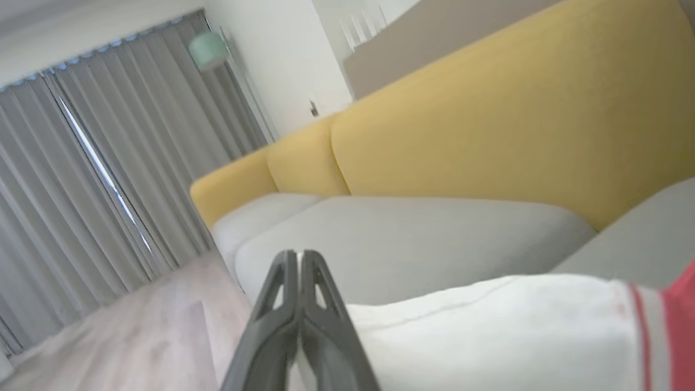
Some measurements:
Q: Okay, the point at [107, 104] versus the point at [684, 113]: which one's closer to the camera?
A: Going with the point at [684, 113].
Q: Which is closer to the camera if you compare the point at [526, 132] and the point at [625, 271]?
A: The closer one is the point at [625, 271].
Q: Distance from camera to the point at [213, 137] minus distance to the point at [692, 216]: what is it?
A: 289.2 cm farther.
